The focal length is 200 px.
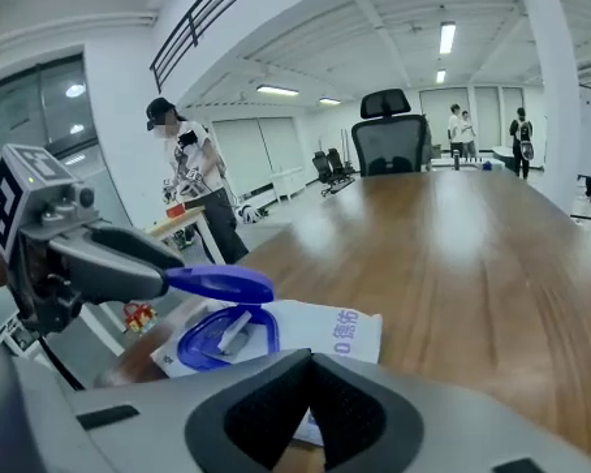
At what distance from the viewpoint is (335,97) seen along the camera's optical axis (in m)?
5.097

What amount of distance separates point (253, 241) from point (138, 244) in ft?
9.861

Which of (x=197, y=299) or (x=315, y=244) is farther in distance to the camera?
(x=315, y=244)

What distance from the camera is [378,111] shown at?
1217 mm

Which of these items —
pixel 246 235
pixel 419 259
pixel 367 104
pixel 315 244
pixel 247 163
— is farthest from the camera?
pixel 247 163

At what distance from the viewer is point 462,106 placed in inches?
161.78

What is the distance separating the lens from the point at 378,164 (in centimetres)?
131.4

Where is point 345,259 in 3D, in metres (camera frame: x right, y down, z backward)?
(0.070, 0.032, -0.268)

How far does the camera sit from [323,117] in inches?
228.16

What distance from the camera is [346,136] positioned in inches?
226.81

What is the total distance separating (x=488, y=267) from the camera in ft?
0.522

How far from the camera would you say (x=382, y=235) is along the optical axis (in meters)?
0.301

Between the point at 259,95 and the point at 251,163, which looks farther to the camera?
the point at 251,163

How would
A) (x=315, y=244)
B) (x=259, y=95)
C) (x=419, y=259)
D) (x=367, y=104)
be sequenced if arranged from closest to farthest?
1. (x=419, y=259)
2. (x=315, y=244)
3. (x=367, y=104)
4. (x=259, y=95)

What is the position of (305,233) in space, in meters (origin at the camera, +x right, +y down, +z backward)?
(0.020, -0.006, -0.401)

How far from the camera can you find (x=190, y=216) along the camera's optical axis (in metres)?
1.288

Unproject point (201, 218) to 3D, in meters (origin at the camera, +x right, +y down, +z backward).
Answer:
(-0.672, -0.136, -1.355)

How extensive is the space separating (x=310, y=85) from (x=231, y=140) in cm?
239.2

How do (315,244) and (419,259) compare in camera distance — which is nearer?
(419,259)

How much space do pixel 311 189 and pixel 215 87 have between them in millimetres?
3987

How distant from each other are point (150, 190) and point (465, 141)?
715.0cm

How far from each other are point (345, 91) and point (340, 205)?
19.888 ft

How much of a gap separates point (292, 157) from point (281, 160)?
20.02 inches
